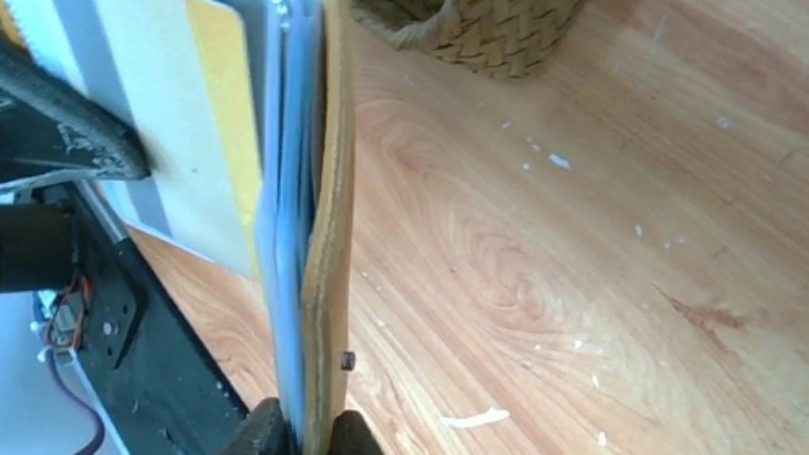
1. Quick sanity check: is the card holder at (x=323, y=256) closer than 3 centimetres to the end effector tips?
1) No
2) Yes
1)
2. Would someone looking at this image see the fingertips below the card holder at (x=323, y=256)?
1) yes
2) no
1)
